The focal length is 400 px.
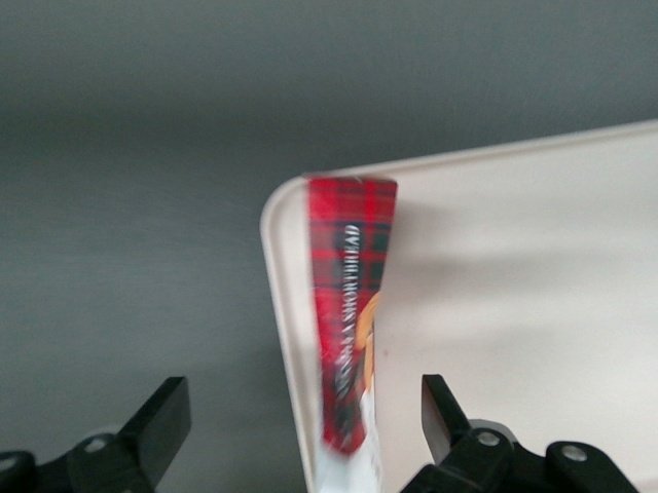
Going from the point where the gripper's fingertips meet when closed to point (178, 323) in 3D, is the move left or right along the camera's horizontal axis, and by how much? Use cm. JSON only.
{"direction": "left", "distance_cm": 9.0}

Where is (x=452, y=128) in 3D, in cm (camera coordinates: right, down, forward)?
(8.1, -8.3, 26.8)

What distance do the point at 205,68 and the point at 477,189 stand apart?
0.648ft

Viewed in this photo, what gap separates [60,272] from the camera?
26.0 cm

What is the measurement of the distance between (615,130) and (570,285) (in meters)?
0.110

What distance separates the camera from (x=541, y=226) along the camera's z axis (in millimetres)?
273

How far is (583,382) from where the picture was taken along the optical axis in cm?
28.1

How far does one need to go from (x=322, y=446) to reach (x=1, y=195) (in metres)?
0.255

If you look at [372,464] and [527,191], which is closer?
[372,464]

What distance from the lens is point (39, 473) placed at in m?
0.100

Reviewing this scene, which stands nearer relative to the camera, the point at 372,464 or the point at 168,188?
the point at 372,464

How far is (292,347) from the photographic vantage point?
0.879 ft

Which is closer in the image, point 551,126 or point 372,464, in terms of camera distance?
point 372,464

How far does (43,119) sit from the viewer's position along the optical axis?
0.838ft

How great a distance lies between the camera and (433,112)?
0.876ft

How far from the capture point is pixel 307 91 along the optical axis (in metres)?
0.263

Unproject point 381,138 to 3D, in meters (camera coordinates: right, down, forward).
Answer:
(0.033, -0.076, 0.266)

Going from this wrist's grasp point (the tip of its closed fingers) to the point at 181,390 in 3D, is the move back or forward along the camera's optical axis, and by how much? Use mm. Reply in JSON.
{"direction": "back", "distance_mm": 22}

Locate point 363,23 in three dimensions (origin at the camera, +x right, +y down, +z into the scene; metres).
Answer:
(0.021, -0.151, 0.262)

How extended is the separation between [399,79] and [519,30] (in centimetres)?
8.9

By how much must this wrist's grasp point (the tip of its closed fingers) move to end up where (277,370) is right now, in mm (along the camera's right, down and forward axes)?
(-25, 28, 105)

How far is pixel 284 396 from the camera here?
0.270m

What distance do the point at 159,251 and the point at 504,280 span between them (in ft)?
0.766

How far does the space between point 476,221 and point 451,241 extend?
22 mm

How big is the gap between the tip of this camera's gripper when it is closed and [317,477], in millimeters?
84
